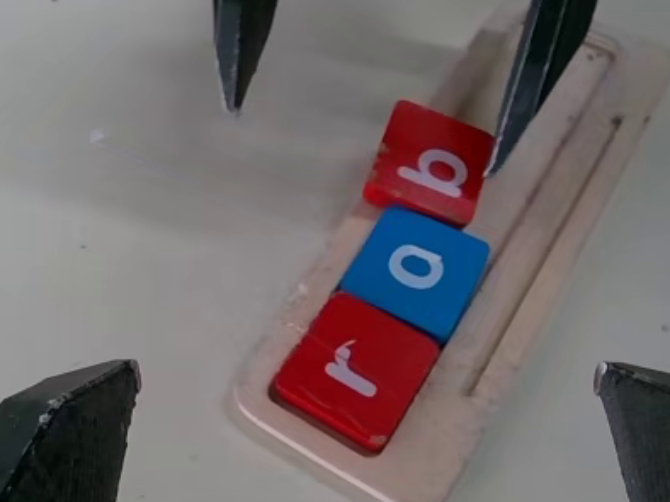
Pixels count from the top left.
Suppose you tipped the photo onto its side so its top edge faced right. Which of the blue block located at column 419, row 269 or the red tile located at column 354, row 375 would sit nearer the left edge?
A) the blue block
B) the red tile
B
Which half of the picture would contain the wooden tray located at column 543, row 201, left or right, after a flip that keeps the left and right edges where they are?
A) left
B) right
B
